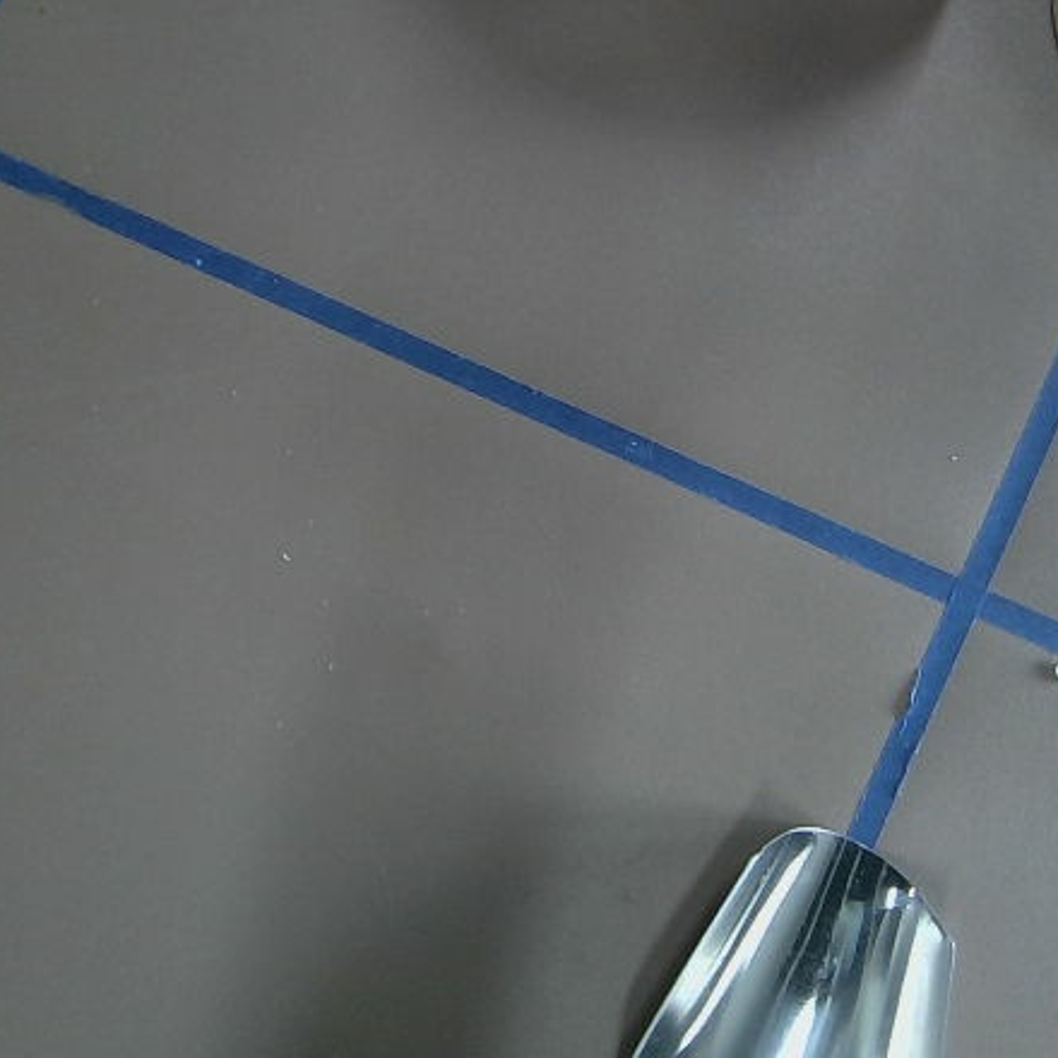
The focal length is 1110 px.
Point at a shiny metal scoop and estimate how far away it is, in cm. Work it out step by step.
Position in the image: (825, 960)
Endpoints: (698, 943), (953, 943)
Apparent span = 953 - 698 = 255 px
Actual span ≈ 8.2 cm
Depth = focal length · actual span / apparent span = 1110 · 8.2 / 255 = 35.7 cm
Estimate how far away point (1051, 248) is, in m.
0.379
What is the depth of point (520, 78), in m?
0.388
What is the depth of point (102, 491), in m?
0.382
